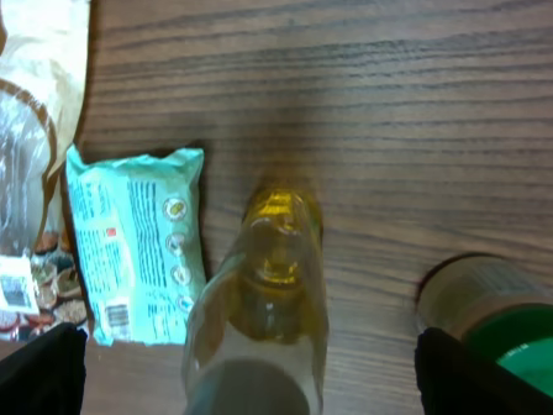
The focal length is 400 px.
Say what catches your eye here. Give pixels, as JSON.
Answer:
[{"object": "bottle", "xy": [264, 288]}]

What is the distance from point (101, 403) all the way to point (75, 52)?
0.758 ft

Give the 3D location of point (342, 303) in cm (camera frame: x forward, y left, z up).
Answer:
(24.4, -4.0, -5.8)

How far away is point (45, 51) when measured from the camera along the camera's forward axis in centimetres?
20.1

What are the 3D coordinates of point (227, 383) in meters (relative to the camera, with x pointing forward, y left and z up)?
(0.090, 0.011, -0.040)

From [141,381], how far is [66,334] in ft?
0.698

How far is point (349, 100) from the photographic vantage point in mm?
215

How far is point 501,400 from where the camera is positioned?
6.6 cm

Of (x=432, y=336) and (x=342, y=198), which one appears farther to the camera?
(x=342, y=198)

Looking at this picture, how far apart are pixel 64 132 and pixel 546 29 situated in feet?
0.835

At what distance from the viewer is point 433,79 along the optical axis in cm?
20.9

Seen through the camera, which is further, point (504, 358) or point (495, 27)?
point (495, 27)

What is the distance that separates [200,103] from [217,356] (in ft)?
0.512

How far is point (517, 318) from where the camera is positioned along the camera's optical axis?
16.5 cm

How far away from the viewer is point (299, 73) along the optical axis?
0.699 feet

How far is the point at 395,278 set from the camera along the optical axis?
237 mm

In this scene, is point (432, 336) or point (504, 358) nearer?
point (432, 336)

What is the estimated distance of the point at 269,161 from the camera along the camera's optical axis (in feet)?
0.740
